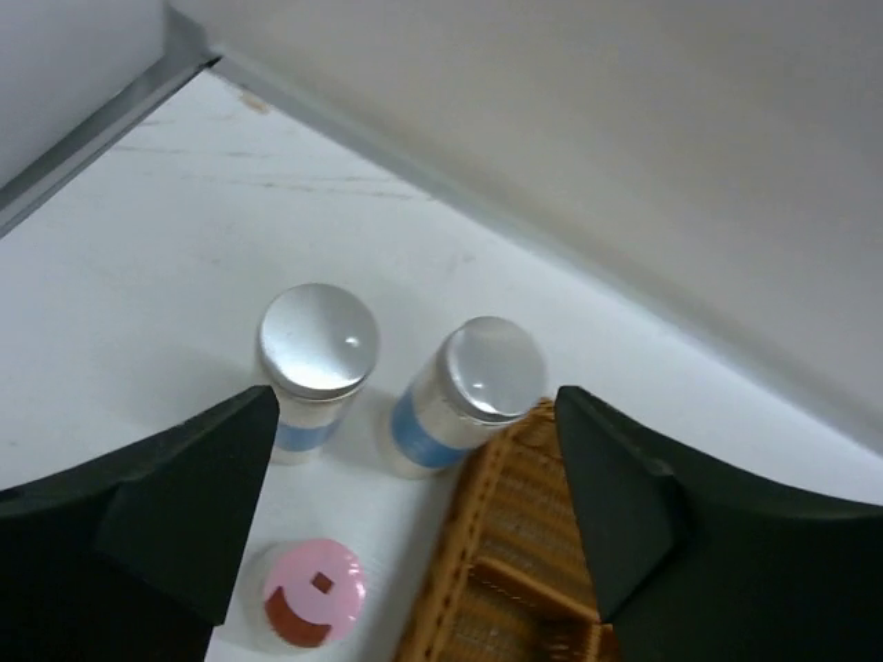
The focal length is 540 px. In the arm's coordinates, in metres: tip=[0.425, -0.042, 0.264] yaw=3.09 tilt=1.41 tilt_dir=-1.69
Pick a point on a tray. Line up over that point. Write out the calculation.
Tray: at (507, 593)
Going straight down, the gripper lands at: (291, 540)
Error right in the image: about 0.143 m
Error up in the image: about -0.030 m
Image right, in the arm's axes = (cos(yaw), sin(yaw)) = (cos(3.09), sin(3.09)) = (-0.999, 0.052)
Image up, in the arm's axes = (-sin(yaw), cos(yaw)) = (-0.052, -0.999)
Move = error right * image right + error up * image up = 0.143 * (-0.999, 0.052) + (-0.030) * (-0.052, -0.999) = (-0.141, 0.037) m
New position = tip + move = (0.425, -0.042) + (-0.141, 0.037) = (0.284, -0.005) m
Distance to move = sqrt((-0.141)^2 + 0.037^2) = 0.146 m
Lined up already (within 0.02 m)? 0.146 >= 0.02, so no
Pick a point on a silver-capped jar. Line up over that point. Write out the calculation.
Silver-capped jar: at (318, 338)
Going straight down, the gripper lands at: (291, 540)
Error right in the image: about -0.016 m, ignoring height (the point only appears right of the landing spot because of the viewpoint)
Error up in the image: about 0.067 m
Image right, in the arm's axes = (cos(yaw), sin(yaw)) = (cos(3.09), sin(3.09)) = (-0.999, 0.052)
Image up, in the arm's axes = (-sin(yaw), cos(yaw)) = (-0.052, -0.999)
Move = error right * image right + error up * image up = -0.016 * (-0.999, 0.052) + 0.067 * (-0.052, -0.999) = (0.013, -0.068) m
New position = tip + move = (0.425, -0.042) + (0.013, -0.068) = (0.438, -0.110) m
Distance to move = sqrt(0.013^2 + (-0.068)^2) = 0.069 m
Lined up already (within 0.02 m)? 0.069 >= 0.02, so no
